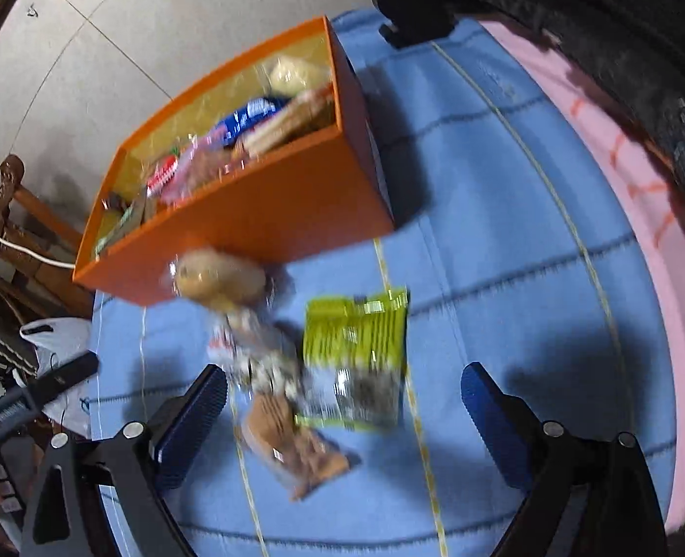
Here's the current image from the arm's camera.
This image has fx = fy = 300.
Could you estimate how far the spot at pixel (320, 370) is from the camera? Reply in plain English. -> In this image, the depth of the spot at pixel (320, 370) is roughly 0.200 m.
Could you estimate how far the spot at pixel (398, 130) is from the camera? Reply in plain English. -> In this image, the depth of the spot at pixel (398, 130) is roughly 0.266 m.
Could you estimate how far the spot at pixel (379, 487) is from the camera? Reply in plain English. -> In this image, the depth of the spot at pixel (379, 487) is roughly 0.169 m.
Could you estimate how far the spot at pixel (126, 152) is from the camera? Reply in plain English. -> In this image, the depth of the spot at pixel (126, 152) is roughly 0.327 m.
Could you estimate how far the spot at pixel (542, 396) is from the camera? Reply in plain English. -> In this image, the depth of the spot at pixel (542, 396) is roughly 0.152 m.
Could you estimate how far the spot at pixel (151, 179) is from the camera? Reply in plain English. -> In this image, the depth of the spot at pixel (151, 179) is roughly 0.284 m.
